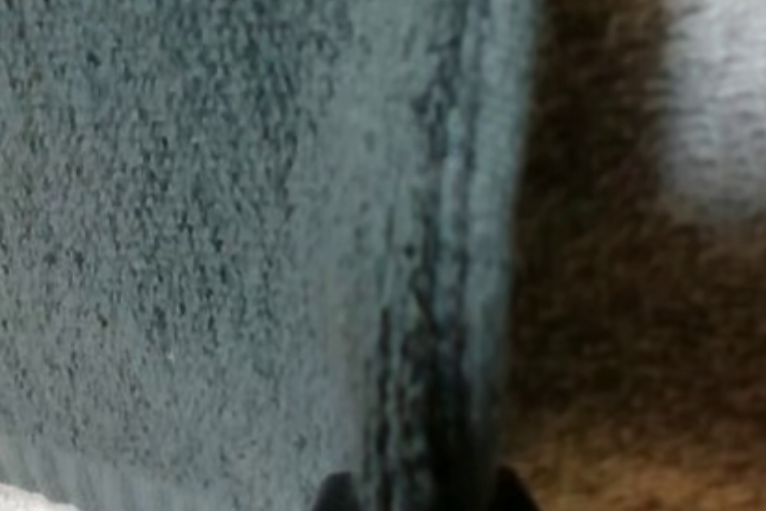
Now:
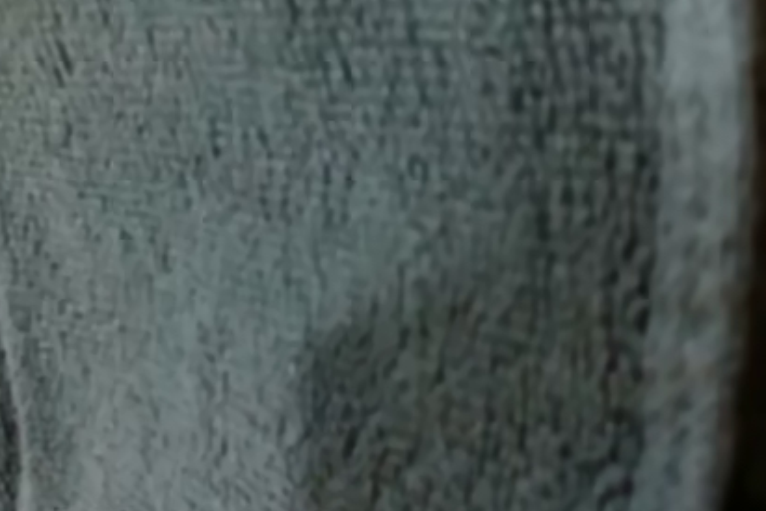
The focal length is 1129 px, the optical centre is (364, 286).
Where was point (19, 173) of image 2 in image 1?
out of view
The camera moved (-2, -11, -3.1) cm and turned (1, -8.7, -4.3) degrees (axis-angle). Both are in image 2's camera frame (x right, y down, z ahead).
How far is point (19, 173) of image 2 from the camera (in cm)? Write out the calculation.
In image 1: out of view, so can't triangulate
Estimated depth ≈ 17.9 cm
